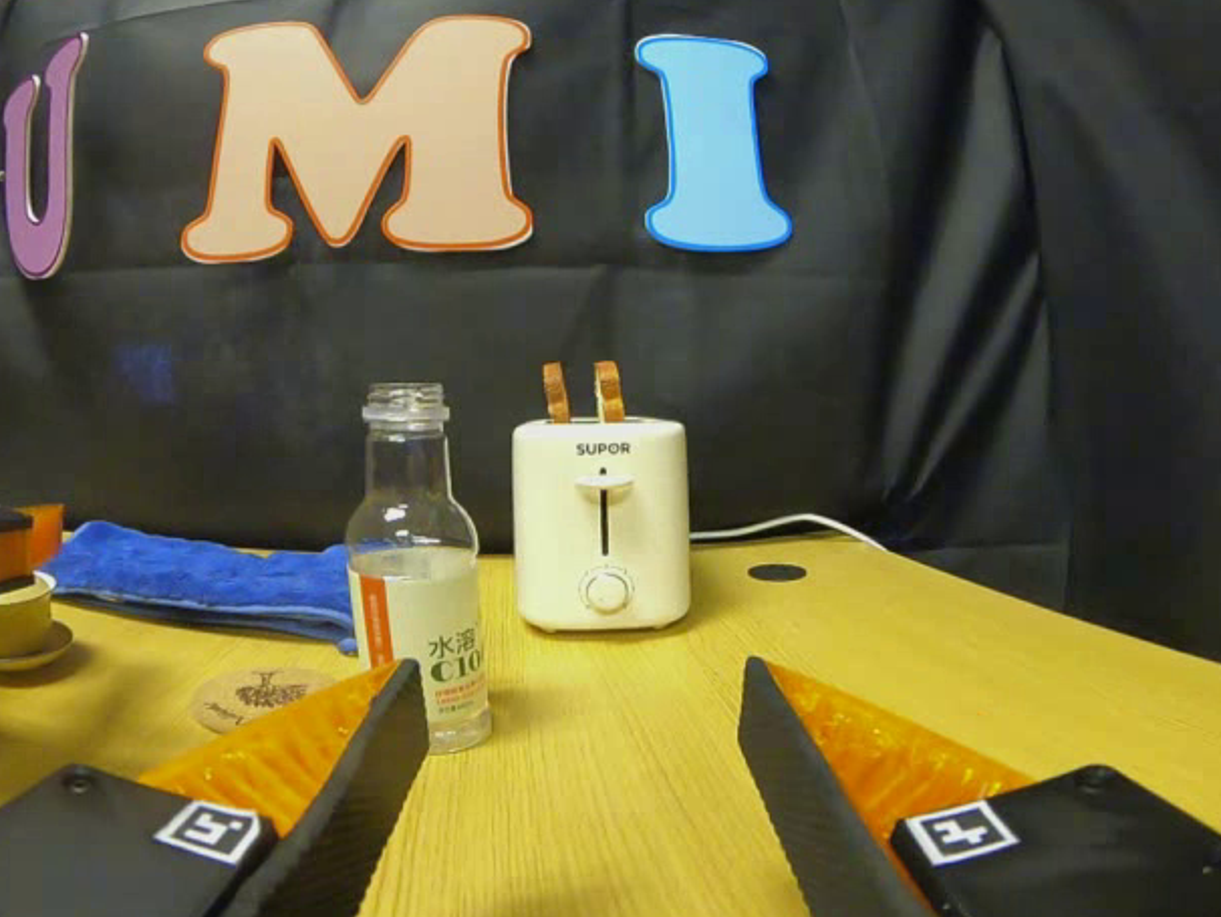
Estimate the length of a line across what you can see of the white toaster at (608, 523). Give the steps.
Physical size ≈ 12.4 cm
Opposite edges: (515, 526), (688, 522)
Apparent size = √((688 − 515)² + (526 − 522)²) = 173 px
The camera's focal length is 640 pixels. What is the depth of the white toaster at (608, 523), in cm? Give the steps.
Depth = focal length × physical size ÷ apparent size = 640 × 12.4 ÷ 173 = 45.9 cm
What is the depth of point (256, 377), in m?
0.631
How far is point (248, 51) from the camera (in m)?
0.566
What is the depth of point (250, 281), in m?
0.613
